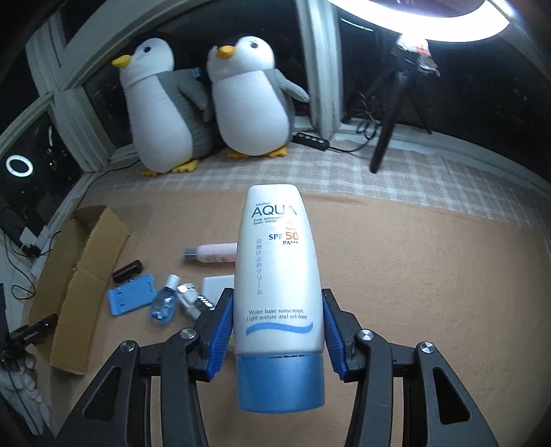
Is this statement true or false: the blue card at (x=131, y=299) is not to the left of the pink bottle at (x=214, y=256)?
false
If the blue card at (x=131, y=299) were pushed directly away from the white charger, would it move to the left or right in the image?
left
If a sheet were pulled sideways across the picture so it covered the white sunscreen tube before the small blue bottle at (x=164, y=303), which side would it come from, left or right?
right
